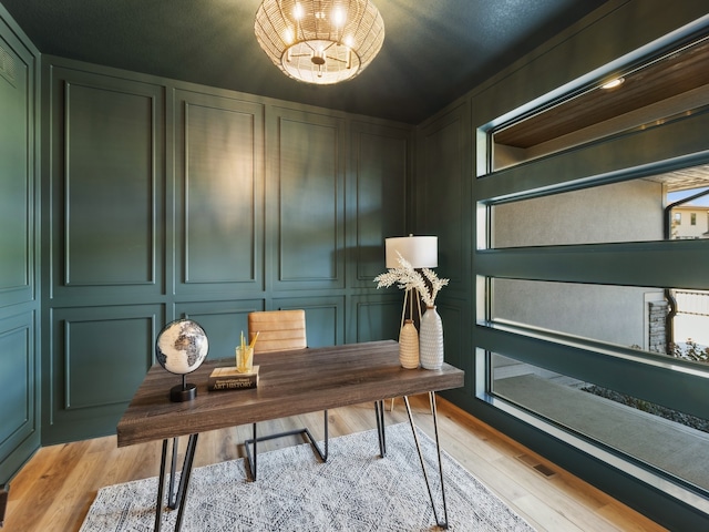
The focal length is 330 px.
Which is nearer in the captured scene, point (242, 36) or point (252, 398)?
point (252, 398)

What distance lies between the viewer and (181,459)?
2156 millimetres

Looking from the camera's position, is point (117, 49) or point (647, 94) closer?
point (647, 94)

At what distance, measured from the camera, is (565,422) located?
2.24 metres

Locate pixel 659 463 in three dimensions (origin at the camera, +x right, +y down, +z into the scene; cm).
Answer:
(167, 108, 183)

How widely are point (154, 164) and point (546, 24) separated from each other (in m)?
2.88

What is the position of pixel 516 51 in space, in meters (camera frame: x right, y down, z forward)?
(1.11, -1.47, 2.29)

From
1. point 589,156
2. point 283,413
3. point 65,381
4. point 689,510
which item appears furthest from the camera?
point 65,381

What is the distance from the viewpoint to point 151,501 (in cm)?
177

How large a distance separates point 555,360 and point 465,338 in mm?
832

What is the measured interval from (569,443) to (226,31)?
3.31 meters

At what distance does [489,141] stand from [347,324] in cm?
206

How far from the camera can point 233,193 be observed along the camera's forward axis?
2.87 meters

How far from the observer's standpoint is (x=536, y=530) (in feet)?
5.16

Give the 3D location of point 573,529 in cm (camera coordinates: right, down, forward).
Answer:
(105, 126, 160)

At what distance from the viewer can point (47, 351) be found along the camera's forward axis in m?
2.37

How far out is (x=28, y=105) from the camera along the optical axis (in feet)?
7.27

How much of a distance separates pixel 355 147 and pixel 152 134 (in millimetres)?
1743

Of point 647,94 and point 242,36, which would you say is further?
point 242,36

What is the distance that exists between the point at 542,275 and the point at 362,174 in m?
1.90

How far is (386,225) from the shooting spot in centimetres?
347

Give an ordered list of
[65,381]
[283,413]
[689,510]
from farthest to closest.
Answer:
[65,381]
[689,510]
[283,413]

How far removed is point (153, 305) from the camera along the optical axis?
8.65 ft
